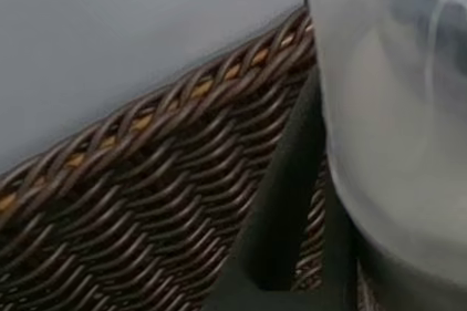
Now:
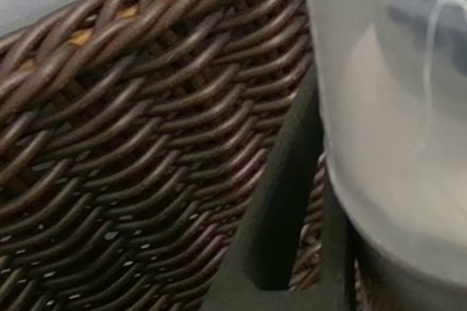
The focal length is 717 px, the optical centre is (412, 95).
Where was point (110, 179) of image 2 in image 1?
[97, 256]
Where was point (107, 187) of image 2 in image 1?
[95, 261]
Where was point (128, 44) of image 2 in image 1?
[110, 163]
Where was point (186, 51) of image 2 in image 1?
[151, 164]
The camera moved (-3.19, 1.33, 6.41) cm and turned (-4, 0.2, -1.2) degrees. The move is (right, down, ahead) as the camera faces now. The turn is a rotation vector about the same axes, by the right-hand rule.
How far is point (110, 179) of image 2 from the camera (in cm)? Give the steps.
Match in image 1: (97, 256)
Lens distortion: small
With the camera's turn undone = (97, 256) rotated by (4, -0.2, 1.2) degrees = (95, 198)
Parallax in y = 198 − 179 = 19 px
Pixels from centre = 198 − 95 = 103 px
Depth = (focal length × move down − pixels from centre × move ahead) ÷ parallax = (717 × 1.33 − 103 × 6.41) ÷ 19 = (953.61 − 660.23) ÷ 19 = 293.38 ÷ 19 = 15.4 cm
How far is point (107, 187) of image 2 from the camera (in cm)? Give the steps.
Match in image 1: (95, 261)
Lens distortion: small
With the camera's turn undone = (95, 261) rotated by (4, -0.2, 1.2) degrees = (93, 203)
Parallax in y = 203 − 187 = 16 px
Pixels from centre = 203 − 95 = 108 px
Depth = (focal length × move down − pixels from centre × move ahead) ÷ parallax = (717 × 1.33 − 108 × 6.41) ÷ 16 = (953.61 − 692.28) ÷ 16 = 261.33 ÷ 16 = 16.3 cm
